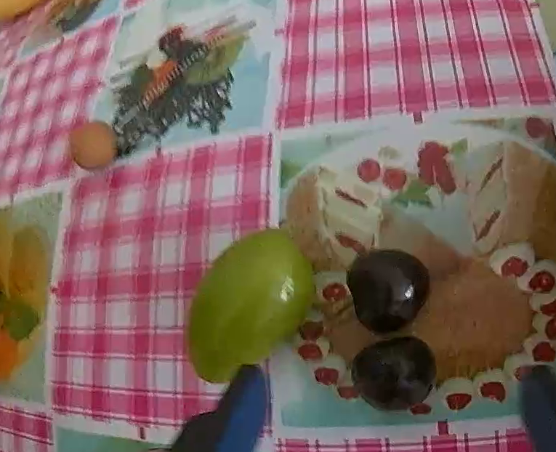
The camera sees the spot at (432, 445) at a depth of 130 mm.
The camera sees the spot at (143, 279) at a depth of 192 mm.
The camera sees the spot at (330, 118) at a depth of 184 mm.
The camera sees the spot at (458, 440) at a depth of 127 mm.
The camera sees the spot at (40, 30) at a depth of 319 mm.
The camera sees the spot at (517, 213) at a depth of 144 mm.
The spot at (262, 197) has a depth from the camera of 183 mm.
